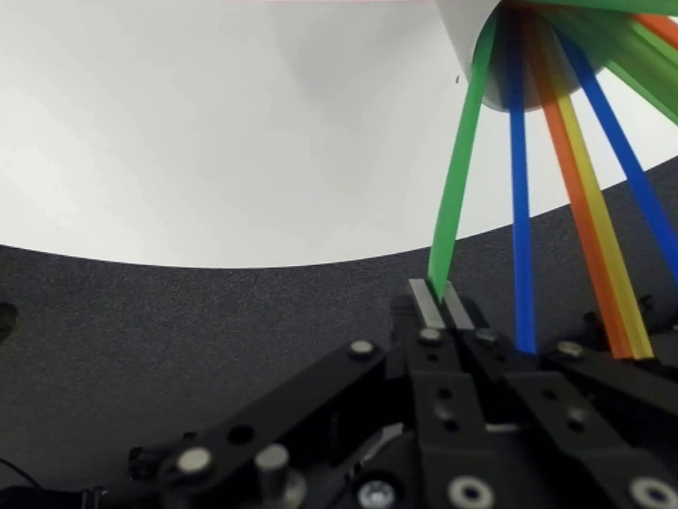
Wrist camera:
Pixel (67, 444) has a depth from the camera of 263 cm.
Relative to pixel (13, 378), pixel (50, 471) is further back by 89 cm.
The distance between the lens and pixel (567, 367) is 11 cm.
